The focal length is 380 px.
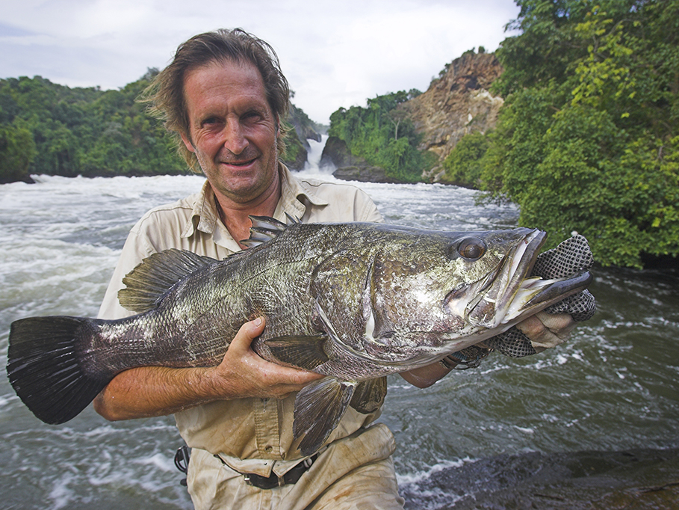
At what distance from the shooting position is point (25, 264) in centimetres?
921

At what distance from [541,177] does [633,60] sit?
3143mm

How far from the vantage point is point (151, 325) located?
5.84 ft

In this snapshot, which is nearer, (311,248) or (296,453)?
(311,248)

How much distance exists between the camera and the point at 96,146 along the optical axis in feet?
136

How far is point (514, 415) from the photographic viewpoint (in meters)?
4.01

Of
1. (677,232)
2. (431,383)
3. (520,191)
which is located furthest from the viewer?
(520,191)

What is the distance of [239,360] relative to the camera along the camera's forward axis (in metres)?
1.59

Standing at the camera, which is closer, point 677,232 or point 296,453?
point 296,453

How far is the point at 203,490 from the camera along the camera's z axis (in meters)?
2.11

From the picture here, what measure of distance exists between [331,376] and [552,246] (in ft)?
29.4

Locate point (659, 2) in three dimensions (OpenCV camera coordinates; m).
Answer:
(6.94, -5.48, 8.30)

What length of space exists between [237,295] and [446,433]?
9.94 feet

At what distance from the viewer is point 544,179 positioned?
9.05m

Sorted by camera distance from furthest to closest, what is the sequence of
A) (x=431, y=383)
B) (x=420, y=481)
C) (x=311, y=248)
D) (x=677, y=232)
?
(x=677, y=232) → (x=420, y=481) → (x=431, y=383) → (x=311, y=248)

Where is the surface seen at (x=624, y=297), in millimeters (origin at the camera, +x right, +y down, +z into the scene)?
(5783, 872, 7765)

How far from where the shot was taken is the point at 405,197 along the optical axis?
29532mm

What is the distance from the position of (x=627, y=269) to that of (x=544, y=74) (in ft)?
21.7

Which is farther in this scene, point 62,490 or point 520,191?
point 520,191

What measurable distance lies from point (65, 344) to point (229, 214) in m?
1.07

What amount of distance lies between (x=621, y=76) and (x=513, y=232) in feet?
32.0

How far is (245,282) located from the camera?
1645 millimetres

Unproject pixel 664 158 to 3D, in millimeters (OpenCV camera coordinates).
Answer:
(6403, -1908, 7532)
